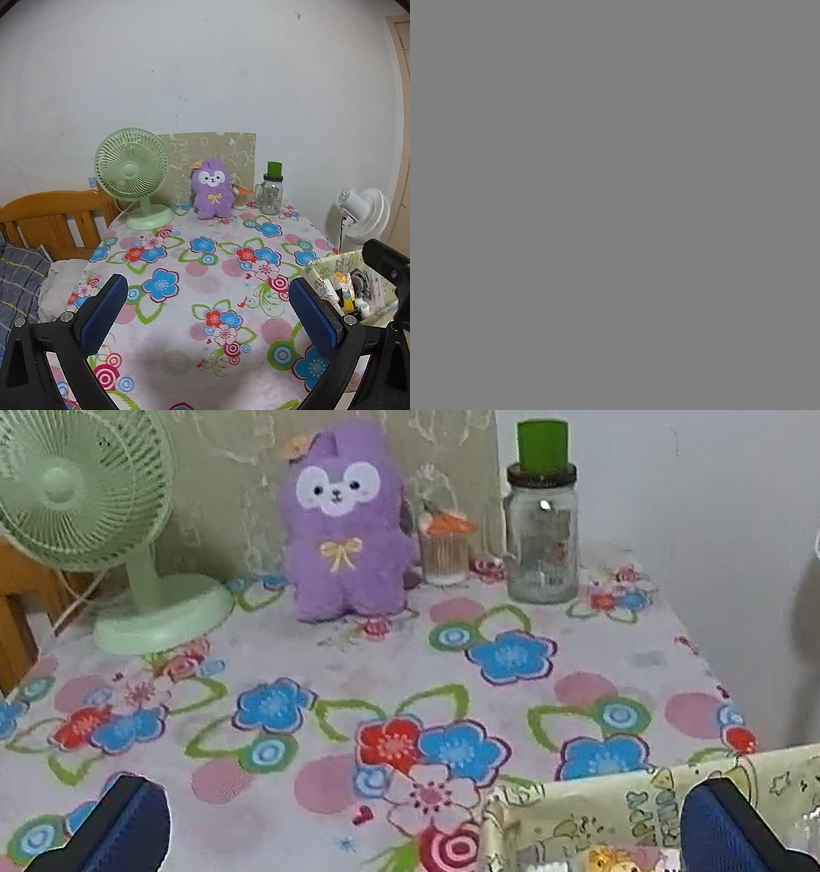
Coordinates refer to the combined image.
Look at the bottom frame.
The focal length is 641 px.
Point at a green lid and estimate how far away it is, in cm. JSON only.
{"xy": [542, 447], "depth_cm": 60.5}
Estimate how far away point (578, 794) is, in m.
0.291
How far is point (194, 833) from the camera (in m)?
0.409
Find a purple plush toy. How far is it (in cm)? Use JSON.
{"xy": [341, 520], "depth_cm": 65.5}
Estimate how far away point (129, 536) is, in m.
0.569
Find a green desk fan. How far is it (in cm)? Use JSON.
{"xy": [87, 505], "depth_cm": 52.7}
